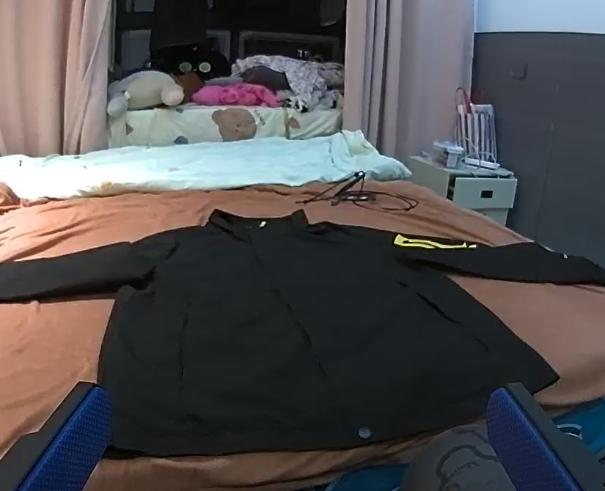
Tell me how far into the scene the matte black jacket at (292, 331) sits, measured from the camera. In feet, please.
1.9 feet
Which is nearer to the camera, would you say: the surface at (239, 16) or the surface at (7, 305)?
The surface at (7, 305)
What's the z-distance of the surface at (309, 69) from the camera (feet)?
6.9 feet
